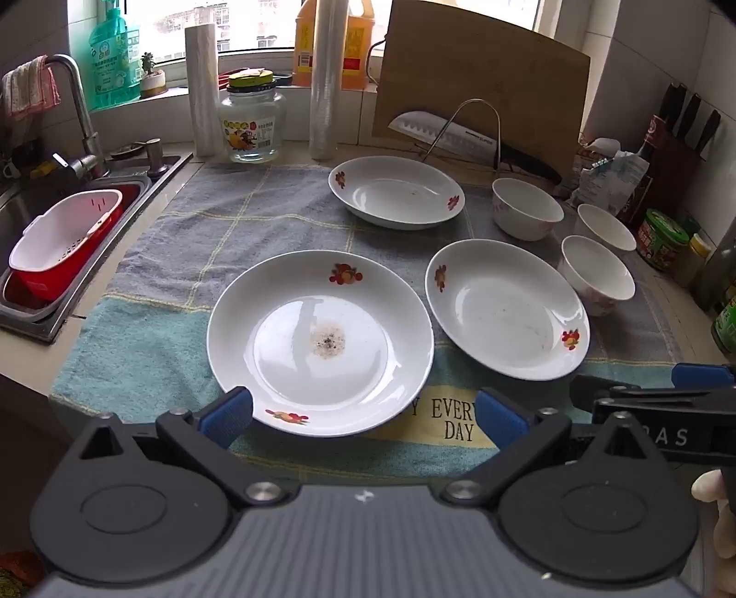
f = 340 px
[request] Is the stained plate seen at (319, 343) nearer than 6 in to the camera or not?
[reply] no
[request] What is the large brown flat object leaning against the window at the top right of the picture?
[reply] a wooden cutting board
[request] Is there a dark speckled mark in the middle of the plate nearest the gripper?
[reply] Yes, there is a dark speckled mark in its middle.
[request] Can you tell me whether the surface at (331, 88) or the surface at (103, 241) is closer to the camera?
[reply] The surface at (103, 241) is closer to the camera.
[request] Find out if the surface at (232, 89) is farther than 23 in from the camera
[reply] no
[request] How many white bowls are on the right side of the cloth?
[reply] three
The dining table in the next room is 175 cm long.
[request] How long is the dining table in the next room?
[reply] 175 cm
